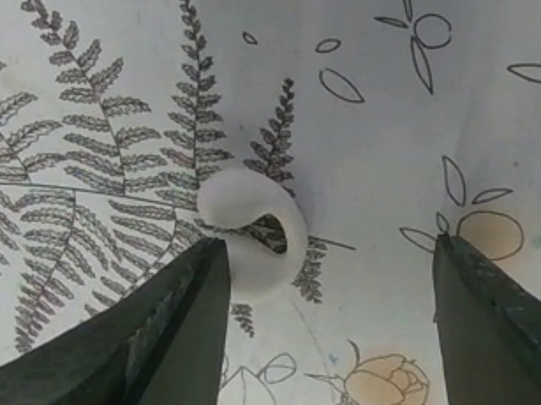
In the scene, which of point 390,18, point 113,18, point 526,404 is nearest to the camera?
point 526,404

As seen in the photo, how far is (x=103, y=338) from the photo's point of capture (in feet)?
0.32

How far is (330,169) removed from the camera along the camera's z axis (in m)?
0.15

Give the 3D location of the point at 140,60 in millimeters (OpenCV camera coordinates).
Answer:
(-27, -29, 159)

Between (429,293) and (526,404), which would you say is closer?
(526,404)

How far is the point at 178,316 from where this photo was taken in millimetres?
106

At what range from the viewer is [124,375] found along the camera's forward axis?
3.37 inches

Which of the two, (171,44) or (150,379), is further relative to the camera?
(171,44)

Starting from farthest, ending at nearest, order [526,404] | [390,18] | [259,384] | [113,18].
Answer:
[259,384] > [113,18] > [390,18] > [526,404]

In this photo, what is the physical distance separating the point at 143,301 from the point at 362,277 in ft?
0.20

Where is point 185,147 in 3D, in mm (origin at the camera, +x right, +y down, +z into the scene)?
(-18, -12, 163)

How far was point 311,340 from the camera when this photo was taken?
0.17 m

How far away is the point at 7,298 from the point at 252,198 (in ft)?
0.25

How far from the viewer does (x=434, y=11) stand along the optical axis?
13.4cm

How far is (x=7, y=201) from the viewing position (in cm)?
18.6

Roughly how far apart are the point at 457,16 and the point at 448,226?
0.04m

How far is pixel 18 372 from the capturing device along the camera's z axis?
0.09 meters

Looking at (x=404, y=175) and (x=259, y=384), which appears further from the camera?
(x=259, y=384)

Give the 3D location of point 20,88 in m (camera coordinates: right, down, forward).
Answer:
(-0.055, -0.025, 0.173)

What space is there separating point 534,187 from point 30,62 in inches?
4.30

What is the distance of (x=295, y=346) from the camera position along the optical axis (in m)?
0.17

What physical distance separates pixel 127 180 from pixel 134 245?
1.6cm

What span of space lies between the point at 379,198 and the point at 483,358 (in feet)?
0.19
